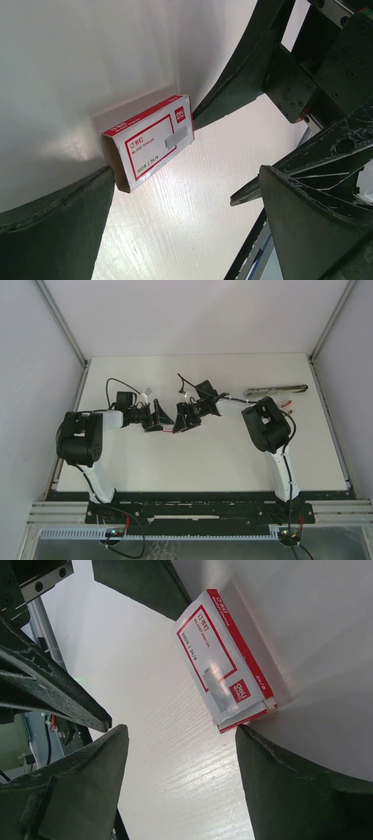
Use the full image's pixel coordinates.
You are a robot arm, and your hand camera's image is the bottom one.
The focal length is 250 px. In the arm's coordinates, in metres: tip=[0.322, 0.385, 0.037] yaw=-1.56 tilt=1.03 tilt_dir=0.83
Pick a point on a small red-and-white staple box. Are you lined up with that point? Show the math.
Small red-and-white staple box: pixel (224, 677)
Spot straight below the gripper: (213, 719)
Gap right in the image ≈ 0.019 m
Gap up in the image ≈ 0.032 m
Image right, in the arm's axes = (cos(yaw), sin(yaw)) = (cos(-1.56), sin(-1.56)) = (0.011, -1.000)
Image up, in the arm's axes = (-sin(yaw), cos(yaw)) = (1.000, 0.011)
Move = gap right × image right + gap up × image up = 0.019 × (0.011, -1.000) + 0.032 × (1.000, 0.011) = (0.032, -0.019) m
Goal = tip + move = (0.322, 0.385) + (0.032, -0.019) = (0.354, 0.366) m
Length of the move = √(0.032² + (-0.019)²) = 0.037 m
Lined up (within 0.02 m)? 0.037 ≥ 0.02, so no
